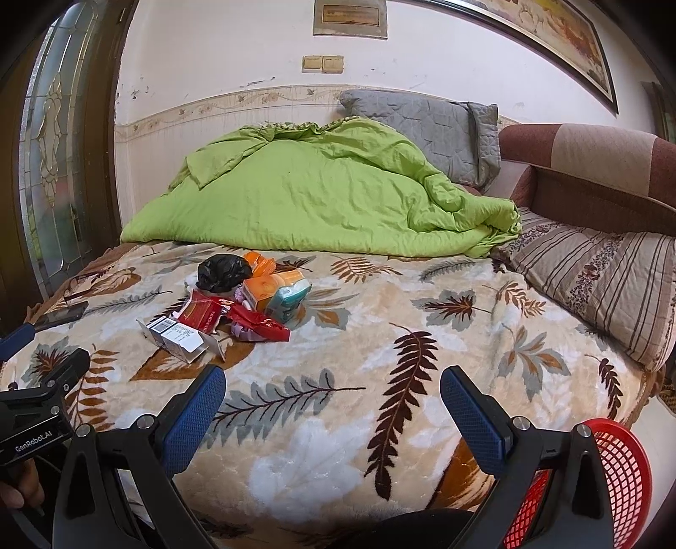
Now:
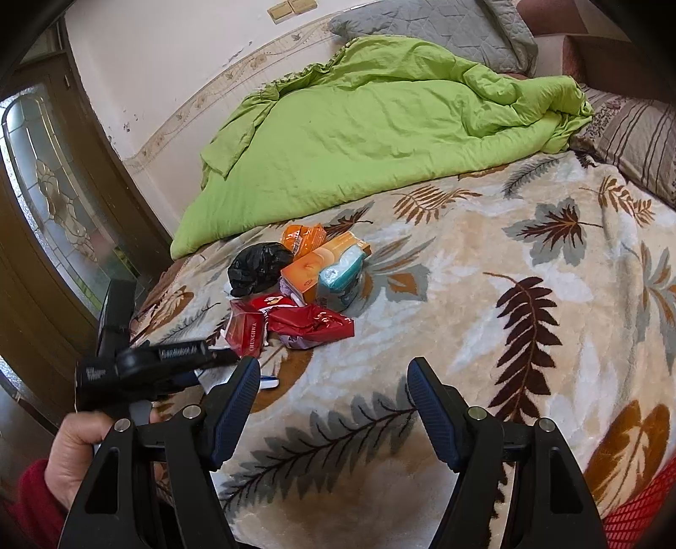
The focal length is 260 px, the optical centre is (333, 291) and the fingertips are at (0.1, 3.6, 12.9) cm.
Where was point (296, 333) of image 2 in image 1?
[249, 326]
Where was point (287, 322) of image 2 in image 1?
[243, 316]
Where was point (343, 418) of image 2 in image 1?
[278, 388]
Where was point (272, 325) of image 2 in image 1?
[231, 315]
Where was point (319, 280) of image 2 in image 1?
[276, 293]
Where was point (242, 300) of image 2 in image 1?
[202, 293]
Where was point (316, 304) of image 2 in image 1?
[263, 313]
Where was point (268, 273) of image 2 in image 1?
[230, 280]
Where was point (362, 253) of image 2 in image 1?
[308, 286]
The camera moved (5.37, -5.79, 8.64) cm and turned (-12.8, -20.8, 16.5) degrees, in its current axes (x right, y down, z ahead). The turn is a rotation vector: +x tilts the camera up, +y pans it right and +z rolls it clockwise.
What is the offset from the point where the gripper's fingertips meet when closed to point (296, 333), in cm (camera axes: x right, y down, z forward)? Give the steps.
Same point in image 1: (249, 326)
Lens distortion: small
Without the rotation = (249, 326) rotated by (12.8, 20.8, -16.5) degrees = (350, 276)
Parallax in y = 276 − 333 = -57 px
Pixels from centre = 276 − 291 = -15 px
Depth = (focal length × move down − pixels from centre × move ahead) ÷ parallax = (260 × (-5.79) − (-15) × 8.64) ÷ (-57) = (-1505.4 − (-129.6)) ÷ (-57) = -1375.8 ÷ (-57) = 24.1 cm
Right of the camera = (x − centre x) × depth ÷ focal length = (296 − 333) × 24.1 ÷ 260 = -3.4 cm
Down from the camera = (y − centre y) × depth ÷ focal length = (333 − 291) × 24.1 ÷ 260 = 3.9 cm
From the fingertips = (right, down, depth) − fingertips = (-3.4, 3.9, 24.1) − (0.1, 3.6, 12.9) = (-3.5, 0.3, 11.2) cm
Would the fingertips close on that exact spot? no
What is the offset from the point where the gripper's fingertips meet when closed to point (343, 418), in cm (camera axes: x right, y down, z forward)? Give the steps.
Same point in image 1: (278, 388)
Lens distortion: small
Without the rotation = (278, 388) rotated by (12.8, 20.8, -16.5) degrees = (393, 324)
Parallax in y = 324 − 418 = -94 px
Pixels from centre = 324 − 291 = 33 px
Depth = (focal length × move down − pixels from centre × move ahead) ÷ parallax = (260 × (-5.79) − 33 × 8.64) ÷ (-94) = (-1505.4 − 285.12) ÷ (-94) = -1790.52 ÷ (-94) = 19.0 cm
Right of the camera ≈ 0.8 cm
Down from the camera ≈ 10.1 cm
From the fingertips = (right, down, depth) − fingertips = (0.8, 10.1, 19.0) − (0.1, 3.6, 12.9) = (0.7, 6.5, 6.1) cm
Would the fingertips close on that exact spot? no
